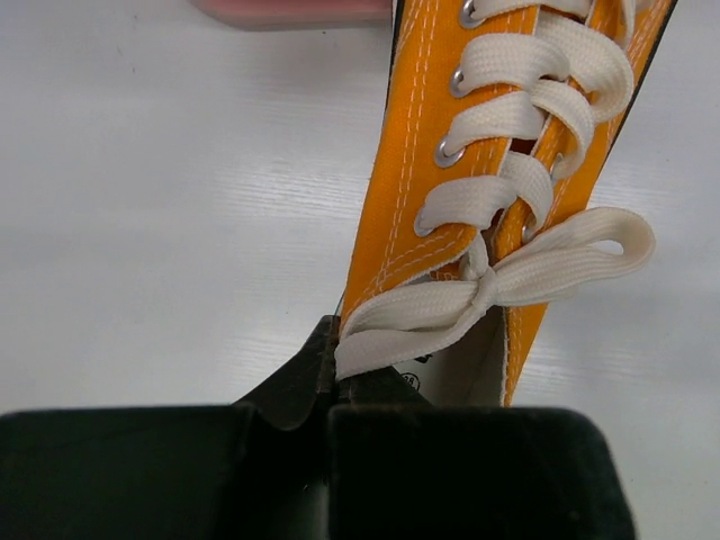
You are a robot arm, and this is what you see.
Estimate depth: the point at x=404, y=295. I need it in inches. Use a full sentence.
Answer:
Relative to the camera, the point at x=404, y=295 sits at a depth of 4.1 inches.
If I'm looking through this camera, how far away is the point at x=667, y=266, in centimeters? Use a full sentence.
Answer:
The range from the camera to the point at x=667, y=266 is 36.4 centimeters.
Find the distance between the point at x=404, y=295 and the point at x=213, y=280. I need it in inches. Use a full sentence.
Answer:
The estimated distance from the point at x=213, y=280 to the point at x=404, y=295 is 12.4 inches.
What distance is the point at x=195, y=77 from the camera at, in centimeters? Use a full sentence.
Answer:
The range from the camera to the point at x=195, y=77 is 36.5 centimeters.
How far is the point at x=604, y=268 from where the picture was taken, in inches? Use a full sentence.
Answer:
Relative to the camera, the point at x=604, y=268 sits at a depth of 4.4 inches.
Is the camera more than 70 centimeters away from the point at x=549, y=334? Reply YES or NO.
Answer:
NO
